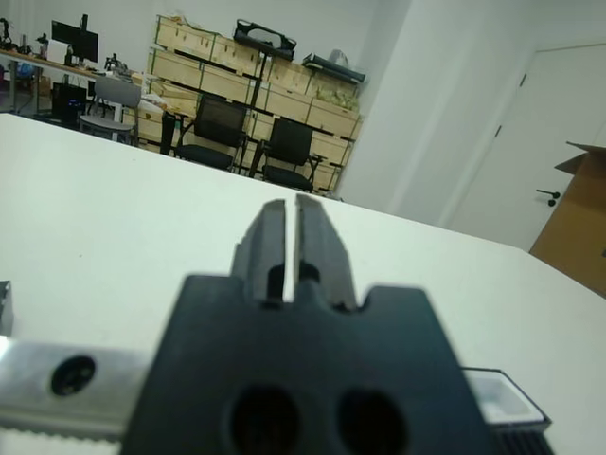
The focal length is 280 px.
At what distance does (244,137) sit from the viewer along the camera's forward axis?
2.837 metres

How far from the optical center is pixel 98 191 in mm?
377

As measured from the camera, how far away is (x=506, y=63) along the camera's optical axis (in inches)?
88.28

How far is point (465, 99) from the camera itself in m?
2.350

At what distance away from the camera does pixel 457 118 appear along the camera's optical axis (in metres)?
2.401

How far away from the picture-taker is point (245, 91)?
3008mm

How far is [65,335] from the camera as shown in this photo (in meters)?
0.175

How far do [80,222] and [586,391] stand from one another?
1.822ft

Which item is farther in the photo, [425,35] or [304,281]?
[425,35]

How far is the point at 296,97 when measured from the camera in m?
3.008

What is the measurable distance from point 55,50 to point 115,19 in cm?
113.9

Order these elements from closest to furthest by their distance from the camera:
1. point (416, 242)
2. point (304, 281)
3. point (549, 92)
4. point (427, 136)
point (304, 281) → point (416, 242) → point (549, 92) → point (427, 136)

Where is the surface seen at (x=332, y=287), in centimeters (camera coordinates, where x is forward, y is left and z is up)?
(6.8, -1.1, -1.4)

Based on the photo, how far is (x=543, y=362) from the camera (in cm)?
30.0

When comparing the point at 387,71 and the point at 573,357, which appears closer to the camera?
the point at 573,357

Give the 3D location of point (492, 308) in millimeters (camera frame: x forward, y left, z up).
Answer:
(389, -289, -112)

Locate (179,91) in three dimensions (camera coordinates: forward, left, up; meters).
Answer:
(2.983, 1.143, 1.466)

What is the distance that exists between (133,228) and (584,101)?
101.25 inches

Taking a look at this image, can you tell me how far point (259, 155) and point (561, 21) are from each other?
2.568m

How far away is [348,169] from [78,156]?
2786 millimetres

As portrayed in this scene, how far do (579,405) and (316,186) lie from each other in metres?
3.069

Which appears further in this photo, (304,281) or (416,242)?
(416,242)

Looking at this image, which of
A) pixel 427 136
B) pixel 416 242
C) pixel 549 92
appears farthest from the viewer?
pixel 427 136
